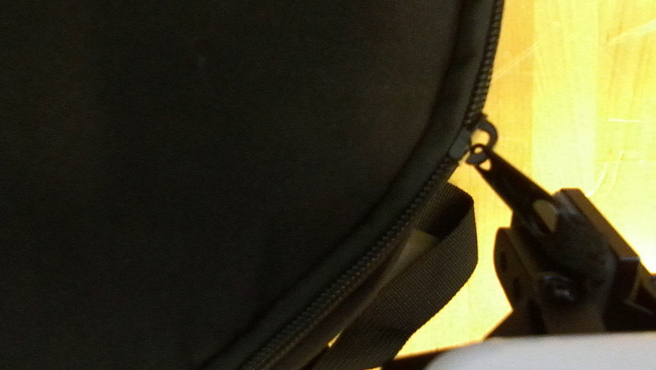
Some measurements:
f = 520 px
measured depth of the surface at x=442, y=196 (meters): 0.239
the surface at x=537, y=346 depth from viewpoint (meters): 0.077
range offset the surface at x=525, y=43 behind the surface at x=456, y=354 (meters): 0.157
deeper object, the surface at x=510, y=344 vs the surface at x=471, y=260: surface at x=471, y=260
